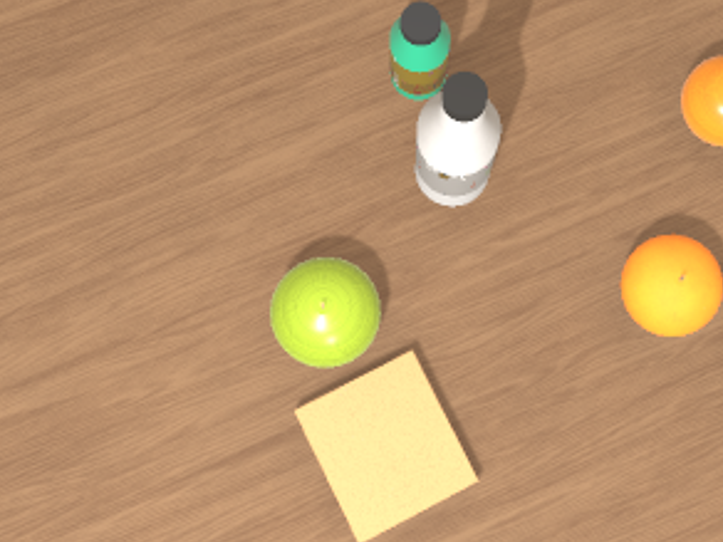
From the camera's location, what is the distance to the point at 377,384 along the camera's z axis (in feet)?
3.59

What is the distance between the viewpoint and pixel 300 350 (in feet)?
3.49

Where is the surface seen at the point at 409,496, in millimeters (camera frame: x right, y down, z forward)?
(37, 169, 1082)

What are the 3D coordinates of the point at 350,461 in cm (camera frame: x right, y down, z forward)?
(-0.7, 14.3, 108.7)

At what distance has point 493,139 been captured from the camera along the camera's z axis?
0.99m

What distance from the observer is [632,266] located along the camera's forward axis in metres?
1.07

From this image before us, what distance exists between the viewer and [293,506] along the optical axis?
1.11 meters

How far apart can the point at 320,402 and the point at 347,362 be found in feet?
0.12

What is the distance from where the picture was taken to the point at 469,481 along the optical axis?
3.550ft

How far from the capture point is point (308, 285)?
105.7 centimetres

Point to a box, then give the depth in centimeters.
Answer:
(385, 446), 108.8 centimeters

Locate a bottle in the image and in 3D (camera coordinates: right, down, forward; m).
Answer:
(419,50), at (0.043, -0.162, 1.041)

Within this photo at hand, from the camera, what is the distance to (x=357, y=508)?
3.548 ft
